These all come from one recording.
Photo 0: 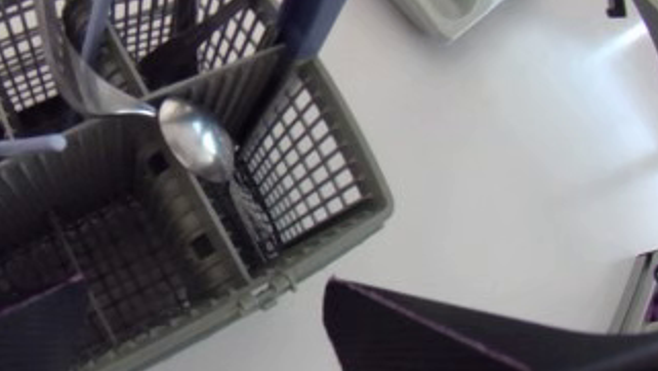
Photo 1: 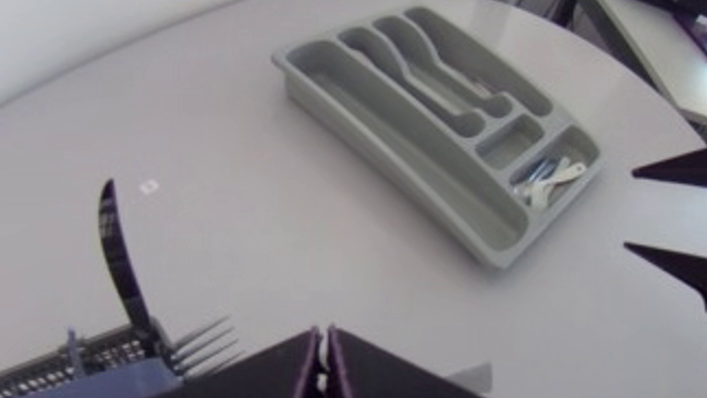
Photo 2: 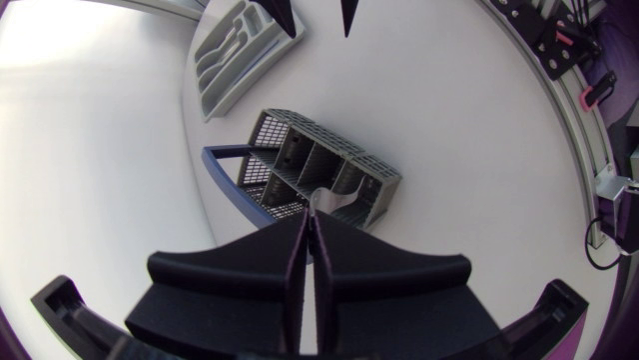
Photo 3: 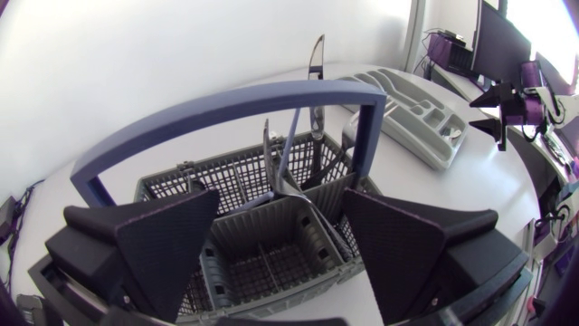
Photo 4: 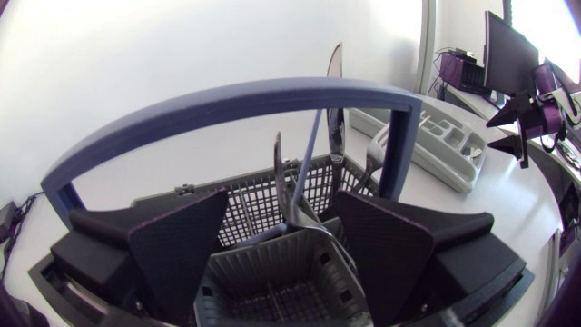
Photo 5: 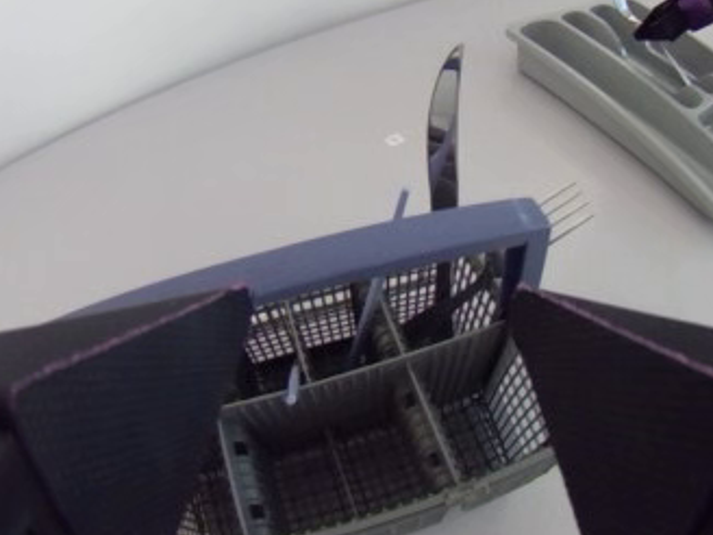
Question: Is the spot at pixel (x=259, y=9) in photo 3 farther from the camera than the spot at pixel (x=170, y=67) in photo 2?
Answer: no

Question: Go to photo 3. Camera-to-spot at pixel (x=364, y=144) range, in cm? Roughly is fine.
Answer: 15

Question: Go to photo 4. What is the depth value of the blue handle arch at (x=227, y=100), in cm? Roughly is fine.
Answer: 6

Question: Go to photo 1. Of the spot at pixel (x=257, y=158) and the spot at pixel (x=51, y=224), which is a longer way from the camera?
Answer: spot at pixel (x=257, y=158)

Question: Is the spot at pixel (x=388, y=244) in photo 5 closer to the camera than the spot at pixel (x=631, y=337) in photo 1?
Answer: yes

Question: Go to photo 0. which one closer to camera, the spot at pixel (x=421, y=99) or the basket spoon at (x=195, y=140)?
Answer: basket spoon at (x=195, y=140)

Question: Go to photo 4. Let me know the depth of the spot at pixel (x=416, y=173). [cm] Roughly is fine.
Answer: 34

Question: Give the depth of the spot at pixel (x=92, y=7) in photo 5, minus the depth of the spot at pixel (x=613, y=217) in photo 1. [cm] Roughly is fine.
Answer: -10

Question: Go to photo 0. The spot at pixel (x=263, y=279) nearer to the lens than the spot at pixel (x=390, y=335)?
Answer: no

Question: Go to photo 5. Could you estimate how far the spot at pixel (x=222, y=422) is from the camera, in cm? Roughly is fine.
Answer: 24

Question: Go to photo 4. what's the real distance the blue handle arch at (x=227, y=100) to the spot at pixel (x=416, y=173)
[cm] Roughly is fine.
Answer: 39

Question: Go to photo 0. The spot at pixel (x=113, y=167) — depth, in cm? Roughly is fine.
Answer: 18

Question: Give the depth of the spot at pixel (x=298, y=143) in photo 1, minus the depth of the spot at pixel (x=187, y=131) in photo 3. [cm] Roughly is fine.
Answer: 47

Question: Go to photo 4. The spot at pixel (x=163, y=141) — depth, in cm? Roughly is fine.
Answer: 49

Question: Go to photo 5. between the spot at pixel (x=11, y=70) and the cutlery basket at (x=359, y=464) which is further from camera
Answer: spot at pixel (x=11, y=70)

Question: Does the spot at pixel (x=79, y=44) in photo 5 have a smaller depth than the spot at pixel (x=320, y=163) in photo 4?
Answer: no

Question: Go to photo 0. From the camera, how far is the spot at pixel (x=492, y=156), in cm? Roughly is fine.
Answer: 36

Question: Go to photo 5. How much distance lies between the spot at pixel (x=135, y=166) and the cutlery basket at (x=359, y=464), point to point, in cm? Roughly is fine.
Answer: 40

